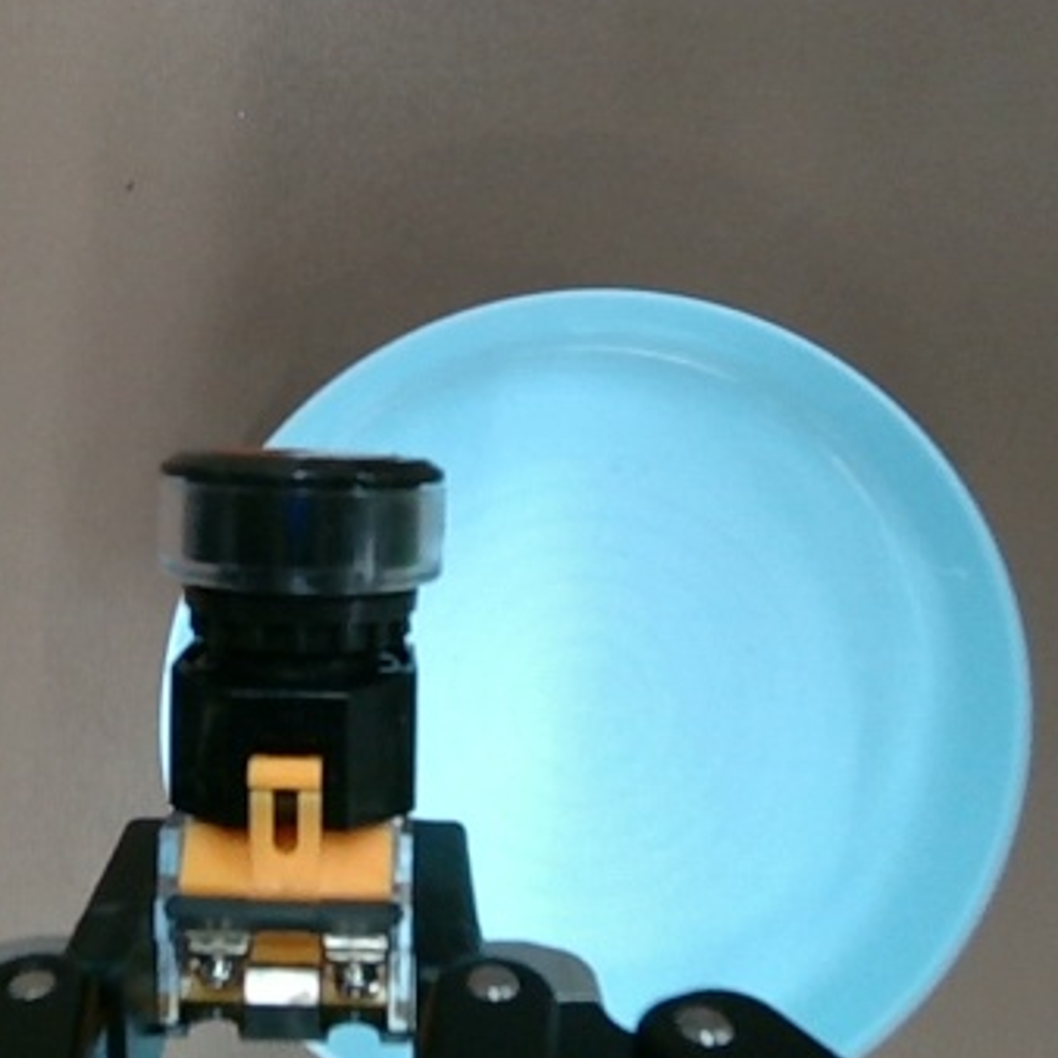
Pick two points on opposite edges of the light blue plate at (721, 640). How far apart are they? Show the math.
Physical size ≈ 17.8 cm
Edges: (555, 296), (856, 1052)
Size in pixels = √((856 - 555)² + (1052 - 296)²) = 814 px
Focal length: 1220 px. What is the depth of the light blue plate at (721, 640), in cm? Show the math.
Distance from the camera = focal length · physical size / size in pixels = 1220 · 17.8 / 814 = 26.7 cm
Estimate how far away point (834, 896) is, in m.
0.273
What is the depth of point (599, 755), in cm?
27.0
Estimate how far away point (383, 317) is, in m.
0.271
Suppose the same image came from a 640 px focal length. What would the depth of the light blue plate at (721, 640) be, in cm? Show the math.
Distance from the camera = focal length · physical size / size in pixels = 640 · 17.8 / 814 = 14.0 cm
